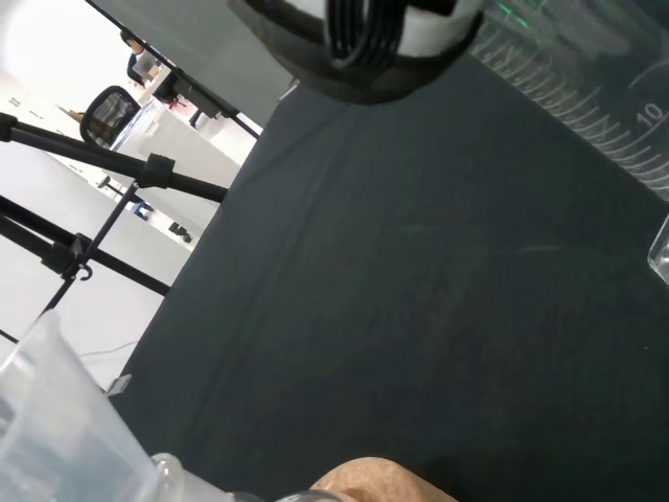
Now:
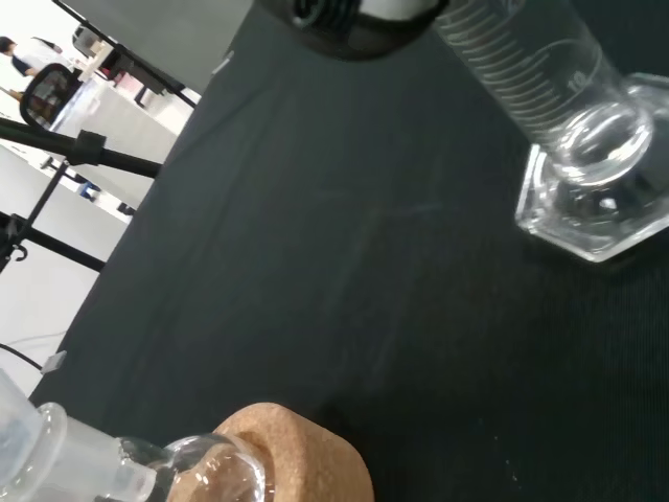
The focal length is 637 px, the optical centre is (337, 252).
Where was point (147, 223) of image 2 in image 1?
[215, 247]
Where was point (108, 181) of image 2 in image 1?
[162, 201]
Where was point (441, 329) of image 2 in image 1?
[576, 386]
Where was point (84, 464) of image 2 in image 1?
out of view
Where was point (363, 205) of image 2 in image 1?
[463, 240]
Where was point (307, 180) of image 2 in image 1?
[394, 211]
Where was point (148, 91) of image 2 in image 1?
[202, 114]
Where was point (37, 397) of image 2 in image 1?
hidden
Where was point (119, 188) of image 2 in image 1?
[172, 208]
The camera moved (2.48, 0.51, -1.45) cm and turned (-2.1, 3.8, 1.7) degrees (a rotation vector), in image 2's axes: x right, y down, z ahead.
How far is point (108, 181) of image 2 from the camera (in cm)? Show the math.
In image 1: (162, 201)
Lens distortion: small
Without the rotation = (162, 201) rotated by (2.1, -3.8, -1.7) degrees = (113, 182)
Disparity in x = 113 - 108 = 5 px, too small to triangulate
Depth by eye ≈ 288.6 cm
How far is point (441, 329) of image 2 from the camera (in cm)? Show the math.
In image 1: (576, 386)
Lens distortion: small
Without the rotation = (576, 386) rotated by (2.1, -3.8, -1.7) degrees = (531, 353)
Disparity in x = 531 - 441 = 90 px
Pixels from centre = 531 - 337 = 194 px
Depth = (focal length · move right - pixels from centre · move ahead) / disparity = (637 · 2.48 - 194 · (-1.45)) / 90 = (1579.76 - (-281.3)) / 90 = 1861.06 / 90 = 20.7 cm
